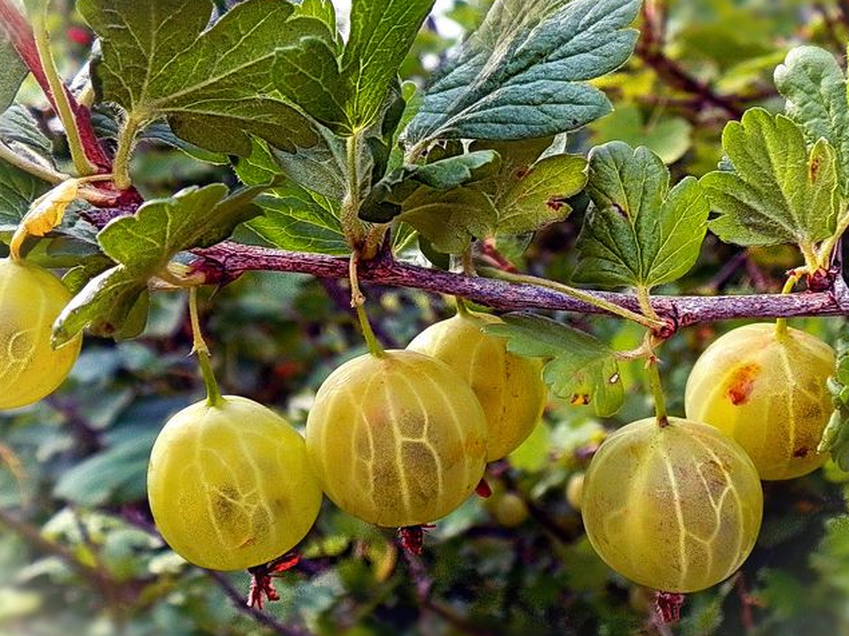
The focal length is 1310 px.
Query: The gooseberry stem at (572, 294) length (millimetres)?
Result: 20 mm
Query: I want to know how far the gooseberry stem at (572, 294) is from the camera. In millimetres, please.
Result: 139 mm
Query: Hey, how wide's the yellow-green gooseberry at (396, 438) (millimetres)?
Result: 18 mm
